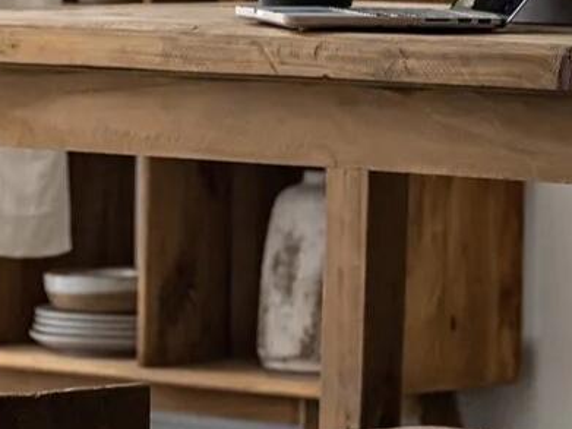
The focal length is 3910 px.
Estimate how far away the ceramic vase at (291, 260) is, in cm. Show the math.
Edges: (304, 172), (294, 371)
Actual size ≈ 33.3 cm
Size in pixels = sqrt((304 - 294)^2 + (371 - 172)^2) = 199 px
Depth = focal length * actual size / size in pixels = 3910 * 33.3 / 199 = 654.3 cm
